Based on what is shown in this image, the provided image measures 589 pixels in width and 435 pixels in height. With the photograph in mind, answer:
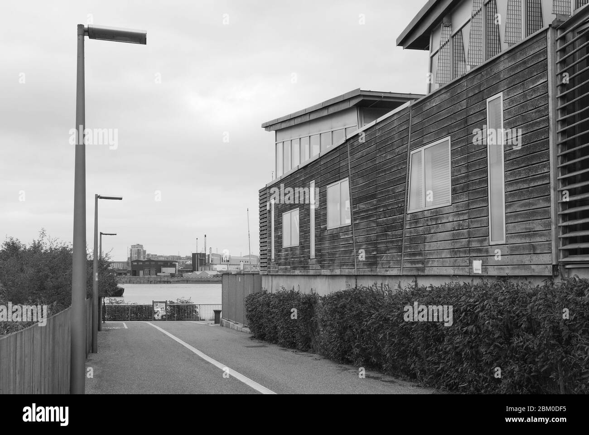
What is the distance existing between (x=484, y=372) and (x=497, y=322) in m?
0.98

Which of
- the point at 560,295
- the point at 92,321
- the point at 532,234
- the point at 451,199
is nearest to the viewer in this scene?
the point at 560,295

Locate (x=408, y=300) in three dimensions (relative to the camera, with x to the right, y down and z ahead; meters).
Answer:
(2.36, 1.72, 12.67)

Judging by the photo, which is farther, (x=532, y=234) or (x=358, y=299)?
(x=358, y=299)

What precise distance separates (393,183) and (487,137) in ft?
14.5

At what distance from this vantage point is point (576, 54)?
369 inches

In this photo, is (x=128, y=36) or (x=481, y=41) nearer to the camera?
(x=128, y=36)

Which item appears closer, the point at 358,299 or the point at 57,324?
the point at 57,324

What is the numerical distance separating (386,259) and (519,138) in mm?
6172

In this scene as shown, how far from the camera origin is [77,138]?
8.06 metres

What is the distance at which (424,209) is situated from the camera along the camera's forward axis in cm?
1394

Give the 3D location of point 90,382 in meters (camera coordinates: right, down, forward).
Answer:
(-4.62, 3.73, 13.85)

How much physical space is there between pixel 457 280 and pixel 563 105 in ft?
13.9

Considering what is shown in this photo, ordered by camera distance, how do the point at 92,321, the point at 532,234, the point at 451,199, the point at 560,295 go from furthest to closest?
the point at 92,321 → the point at 451,199 → the point at 532,234 → the point at 560,295

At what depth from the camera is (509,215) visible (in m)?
10.6

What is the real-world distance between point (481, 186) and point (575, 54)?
3.04 metres

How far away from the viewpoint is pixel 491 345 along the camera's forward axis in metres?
9.30

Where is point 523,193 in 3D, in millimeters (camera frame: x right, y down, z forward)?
(3836, -398, 10250)

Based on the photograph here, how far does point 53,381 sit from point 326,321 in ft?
34.2

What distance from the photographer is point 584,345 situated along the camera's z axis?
7480 mm

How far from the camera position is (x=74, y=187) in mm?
8078

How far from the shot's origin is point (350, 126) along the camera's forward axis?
25672 mm

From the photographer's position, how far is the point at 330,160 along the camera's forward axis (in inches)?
817
